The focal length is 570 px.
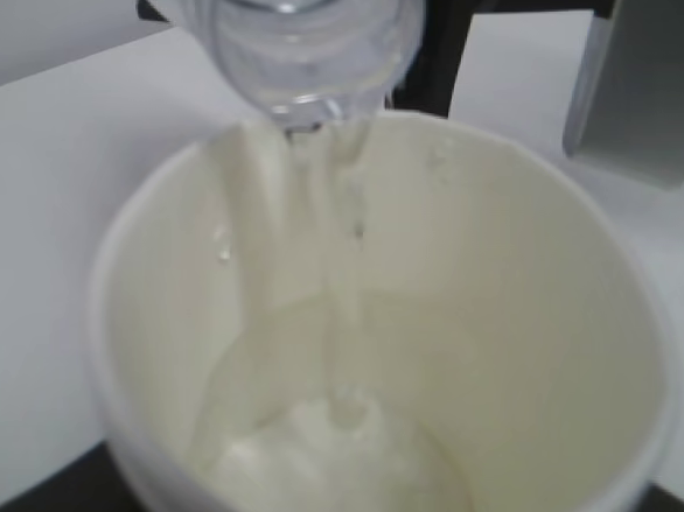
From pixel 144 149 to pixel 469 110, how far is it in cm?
17.8

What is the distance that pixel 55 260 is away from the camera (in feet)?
0.764

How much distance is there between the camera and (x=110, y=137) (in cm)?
30.3

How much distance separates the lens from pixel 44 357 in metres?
0.197

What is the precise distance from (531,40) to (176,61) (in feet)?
0.800

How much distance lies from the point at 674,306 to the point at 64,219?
0.250 metres

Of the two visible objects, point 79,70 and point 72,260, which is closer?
point 72,260

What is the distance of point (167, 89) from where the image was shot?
343 mm

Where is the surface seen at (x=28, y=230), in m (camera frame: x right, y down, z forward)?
(-0.133, -0.011, 0.247)

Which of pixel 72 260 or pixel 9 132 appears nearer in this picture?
pixel 72 260

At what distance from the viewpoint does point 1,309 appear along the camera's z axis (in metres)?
0.213

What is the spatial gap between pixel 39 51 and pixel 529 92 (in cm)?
29.8

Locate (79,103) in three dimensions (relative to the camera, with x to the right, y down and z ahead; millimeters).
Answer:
(-150, -88, 329)

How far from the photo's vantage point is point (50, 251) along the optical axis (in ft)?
0.777

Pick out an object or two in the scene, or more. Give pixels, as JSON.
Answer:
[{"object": "cup", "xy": [531, 322]}]

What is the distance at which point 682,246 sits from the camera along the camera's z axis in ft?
0.795

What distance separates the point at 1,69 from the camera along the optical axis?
0.337 metres
